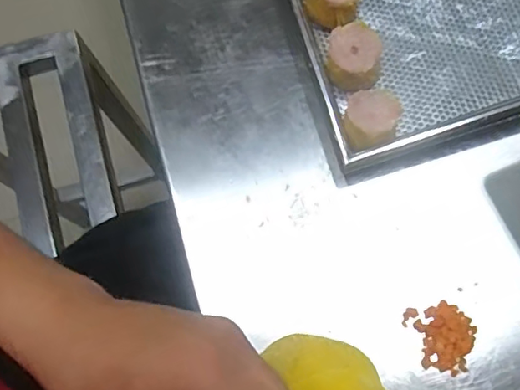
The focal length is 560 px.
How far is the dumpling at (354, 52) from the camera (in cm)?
40.1
